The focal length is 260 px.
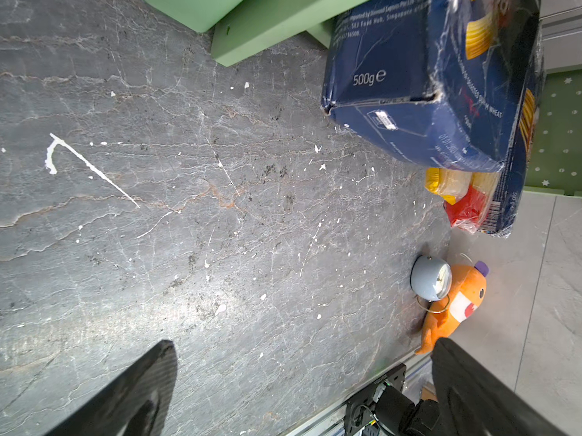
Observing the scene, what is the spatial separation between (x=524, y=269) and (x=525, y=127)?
1.392 feet

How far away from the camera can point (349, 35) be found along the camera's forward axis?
13.1cm

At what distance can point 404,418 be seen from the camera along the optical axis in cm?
47.0

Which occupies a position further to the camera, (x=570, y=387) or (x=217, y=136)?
(x=570, y=387)

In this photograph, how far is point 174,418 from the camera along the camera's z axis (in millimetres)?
277

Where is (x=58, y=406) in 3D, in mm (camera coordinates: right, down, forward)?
(-176, 134, 216)

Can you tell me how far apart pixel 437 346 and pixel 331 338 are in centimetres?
34.8

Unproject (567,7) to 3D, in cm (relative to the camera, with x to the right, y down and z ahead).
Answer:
(57.6, -40.8, 49.3)

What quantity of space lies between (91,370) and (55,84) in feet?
0.664

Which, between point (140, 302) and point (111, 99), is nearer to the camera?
point (111, 99)

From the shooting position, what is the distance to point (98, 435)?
0.066 m

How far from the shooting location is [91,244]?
20.8cm

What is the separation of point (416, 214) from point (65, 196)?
1.731 feet

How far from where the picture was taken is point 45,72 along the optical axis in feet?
0.576

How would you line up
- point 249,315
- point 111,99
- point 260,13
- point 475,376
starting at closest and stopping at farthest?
point 475,376 < point 260,13 < point 111,99 < point 249,315

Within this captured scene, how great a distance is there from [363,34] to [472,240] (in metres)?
0.712

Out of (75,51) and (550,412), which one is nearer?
(75,51)

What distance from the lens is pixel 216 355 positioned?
0.293m

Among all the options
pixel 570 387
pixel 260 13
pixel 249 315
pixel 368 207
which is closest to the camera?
pixel 260 13

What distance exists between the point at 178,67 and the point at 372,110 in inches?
6.83

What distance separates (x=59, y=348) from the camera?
0.209m

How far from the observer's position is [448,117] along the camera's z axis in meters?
0.118

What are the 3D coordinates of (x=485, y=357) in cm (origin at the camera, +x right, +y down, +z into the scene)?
(49.4, 32.9, 64.6)
